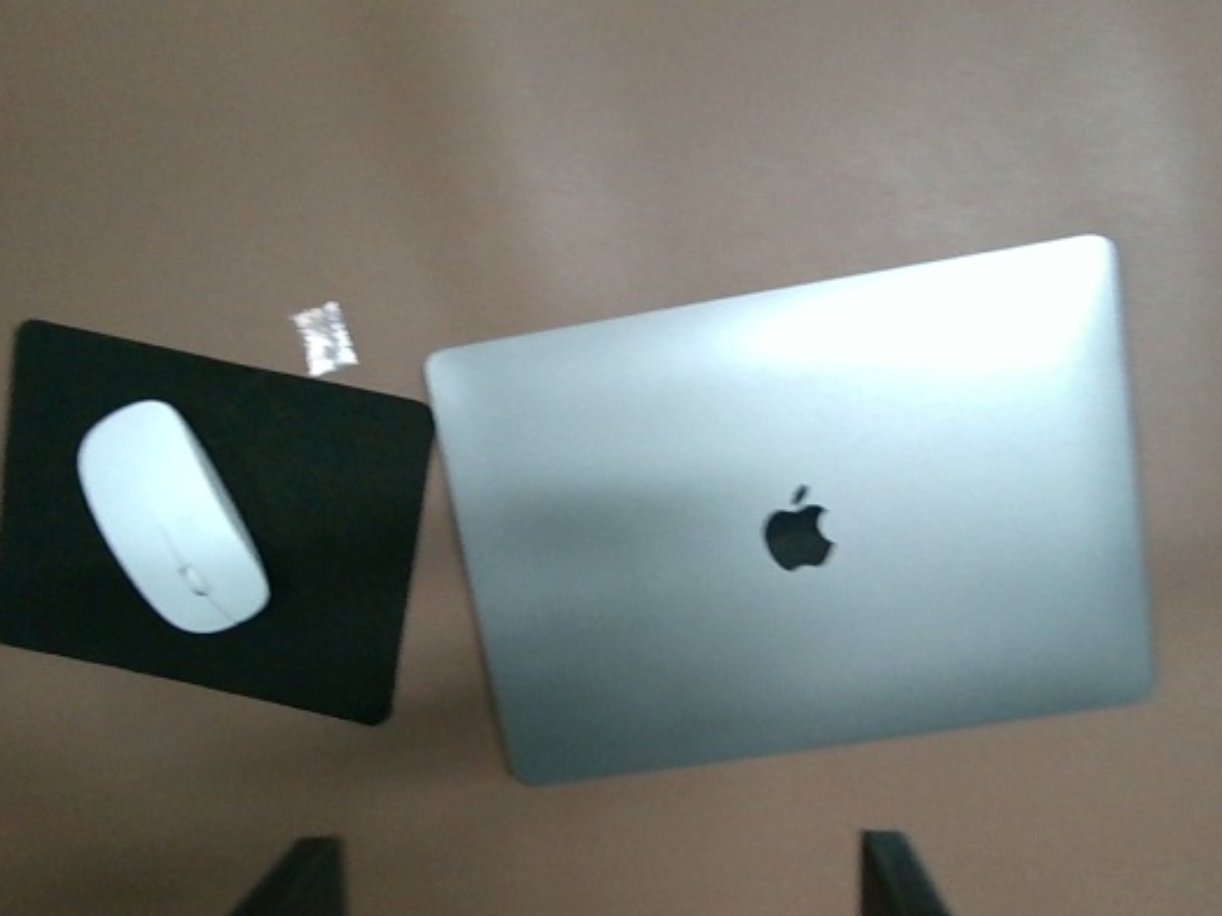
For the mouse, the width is 6.0 cm.
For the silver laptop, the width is 21.0 cm.
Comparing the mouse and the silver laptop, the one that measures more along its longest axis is the silver laptop.
